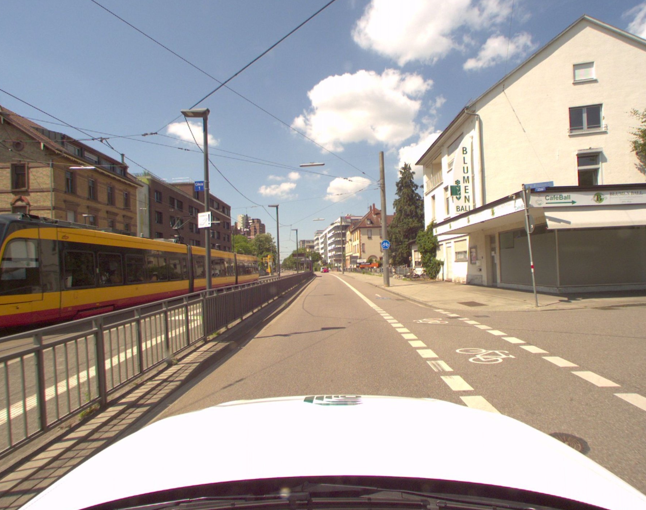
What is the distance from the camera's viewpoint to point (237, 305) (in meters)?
8.91

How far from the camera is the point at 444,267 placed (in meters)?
25.6

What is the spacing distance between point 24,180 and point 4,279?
106ft

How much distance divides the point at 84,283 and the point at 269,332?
951 centimetres

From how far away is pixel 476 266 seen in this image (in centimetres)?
2001

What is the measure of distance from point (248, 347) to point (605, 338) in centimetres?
651

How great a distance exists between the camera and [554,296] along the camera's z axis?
12640mm

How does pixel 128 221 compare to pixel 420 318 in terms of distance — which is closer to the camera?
pixel 420 318

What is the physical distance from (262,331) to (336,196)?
16.7 m

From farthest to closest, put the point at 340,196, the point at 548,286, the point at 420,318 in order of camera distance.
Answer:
the point at 340,196
the point at 548,286
the point at 420,318

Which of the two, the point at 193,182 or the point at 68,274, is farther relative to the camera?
the point at 68,274

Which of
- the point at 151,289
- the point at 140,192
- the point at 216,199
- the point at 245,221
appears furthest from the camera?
the point at 216,199

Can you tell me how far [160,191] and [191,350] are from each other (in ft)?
166

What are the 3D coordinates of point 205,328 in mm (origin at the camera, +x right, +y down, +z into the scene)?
(-2204, 1370, 6594)

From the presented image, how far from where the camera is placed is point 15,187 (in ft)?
102

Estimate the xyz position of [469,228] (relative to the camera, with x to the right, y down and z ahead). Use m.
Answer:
(7.53, -1.34, 17.95)

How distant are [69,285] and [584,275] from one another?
60.4 feet

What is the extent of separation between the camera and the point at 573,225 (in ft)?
35.7

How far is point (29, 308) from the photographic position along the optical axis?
10.1m

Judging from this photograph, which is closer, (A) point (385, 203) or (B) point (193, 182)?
(B) point (193, 182)

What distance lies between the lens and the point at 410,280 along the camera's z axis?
29.6m

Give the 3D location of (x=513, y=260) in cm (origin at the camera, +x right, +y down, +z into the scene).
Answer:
(887, 28, 1623)

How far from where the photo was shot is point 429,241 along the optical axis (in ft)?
92.0
